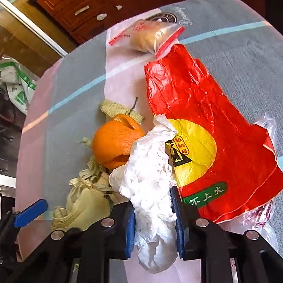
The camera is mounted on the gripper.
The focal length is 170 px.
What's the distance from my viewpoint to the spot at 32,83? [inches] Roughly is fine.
34 inches
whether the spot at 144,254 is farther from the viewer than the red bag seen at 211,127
nope
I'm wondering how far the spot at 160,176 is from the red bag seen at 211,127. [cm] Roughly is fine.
7 centimetres
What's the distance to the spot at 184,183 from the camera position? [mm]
124 millimetres
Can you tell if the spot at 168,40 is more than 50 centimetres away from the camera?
nope
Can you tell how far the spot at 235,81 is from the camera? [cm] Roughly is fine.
16 centimetres
